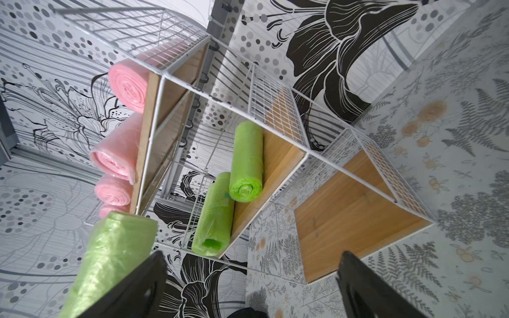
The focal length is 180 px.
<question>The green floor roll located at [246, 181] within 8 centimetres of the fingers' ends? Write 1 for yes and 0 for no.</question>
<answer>0</answer>
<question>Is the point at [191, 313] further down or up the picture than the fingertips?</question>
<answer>down</answer>
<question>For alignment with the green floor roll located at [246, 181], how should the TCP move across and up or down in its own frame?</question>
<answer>left by 0.9 centimetres, down by 4.3 centimetres</answer>
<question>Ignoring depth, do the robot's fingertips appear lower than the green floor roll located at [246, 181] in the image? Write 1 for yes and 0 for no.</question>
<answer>1</answer>
